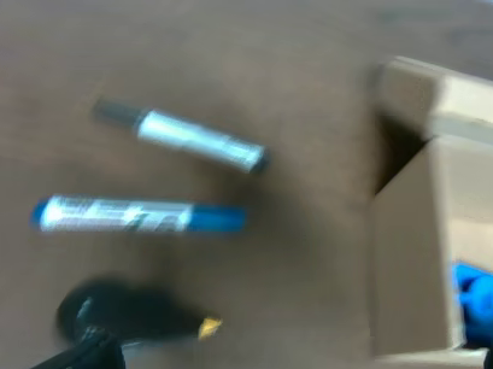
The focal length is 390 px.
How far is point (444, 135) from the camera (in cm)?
26.5
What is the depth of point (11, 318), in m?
0.243
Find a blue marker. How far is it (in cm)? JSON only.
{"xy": [65, 212], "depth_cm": 26.3}
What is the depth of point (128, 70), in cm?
33.3
